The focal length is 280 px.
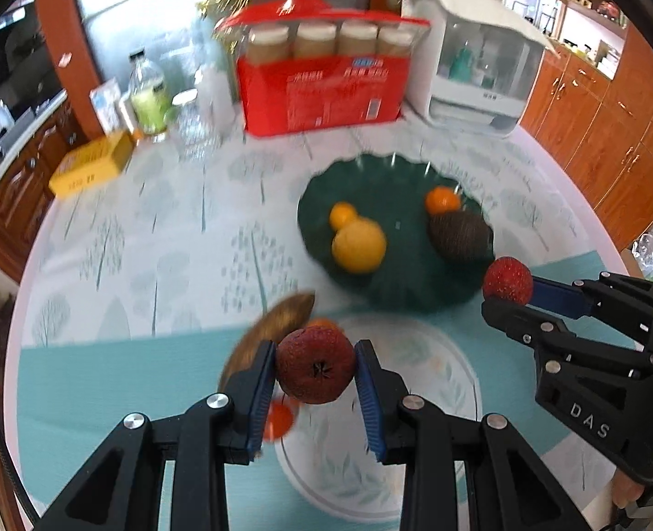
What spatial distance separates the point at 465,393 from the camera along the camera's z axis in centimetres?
23.7

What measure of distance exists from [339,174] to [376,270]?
0.14 metres

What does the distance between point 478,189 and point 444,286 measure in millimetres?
211

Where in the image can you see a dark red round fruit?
[315, 364]

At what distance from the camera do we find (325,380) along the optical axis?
0.339 ft

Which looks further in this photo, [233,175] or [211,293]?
[233,175]

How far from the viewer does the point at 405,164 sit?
1.236 ft

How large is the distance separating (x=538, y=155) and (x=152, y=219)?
78.0 cm

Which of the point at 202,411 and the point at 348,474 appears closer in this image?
the point at 202,411

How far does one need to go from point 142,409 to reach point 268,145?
0.41 meters

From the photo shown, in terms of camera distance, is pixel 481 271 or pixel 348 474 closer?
pixel 348 474

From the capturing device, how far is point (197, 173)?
0.39 metres

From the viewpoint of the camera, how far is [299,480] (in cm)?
19.3

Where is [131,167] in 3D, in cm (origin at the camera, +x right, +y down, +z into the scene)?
(-35.5, -18.6, 40.8)

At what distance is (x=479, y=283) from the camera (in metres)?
0.27

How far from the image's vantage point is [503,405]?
8.99 inches

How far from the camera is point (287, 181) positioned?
379mm

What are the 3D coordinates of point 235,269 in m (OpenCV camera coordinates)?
(-0.101, 0.004, 0.301)
